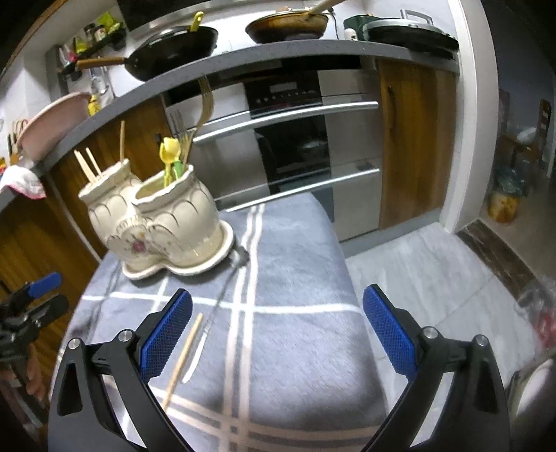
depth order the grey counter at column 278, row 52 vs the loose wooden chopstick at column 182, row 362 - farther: The grey counter.
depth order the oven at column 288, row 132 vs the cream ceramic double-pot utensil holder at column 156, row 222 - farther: The oven.
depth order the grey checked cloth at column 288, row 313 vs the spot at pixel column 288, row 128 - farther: The spot at pixel column 288, row 128.
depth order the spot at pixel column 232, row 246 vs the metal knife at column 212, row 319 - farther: The spot at pixel column 232, row 246.
